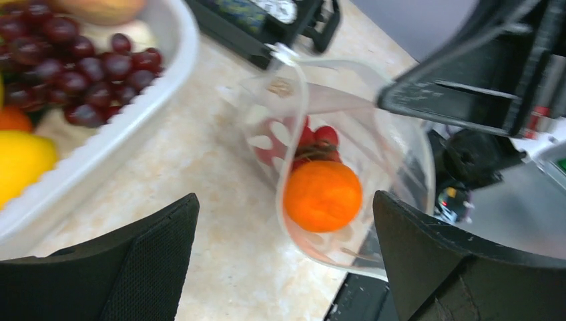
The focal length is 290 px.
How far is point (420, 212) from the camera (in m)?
0.111
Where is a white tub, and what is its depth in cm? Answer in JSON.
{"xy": [32, 214], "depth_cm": 17.9}
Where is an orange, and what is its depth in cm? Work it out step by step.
Position in the image: (323, 196)
Endpoints: (284, 196), (362, 196)
Span in the image = 362 - 284 = 78 px
Real span: about 8.2 cm
Distance = focal length * real span / span in the image = 290 * 8.2 / 78 = 30.5 cm
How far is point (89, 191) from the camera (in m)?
0.305
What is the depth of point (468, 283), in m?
0.071
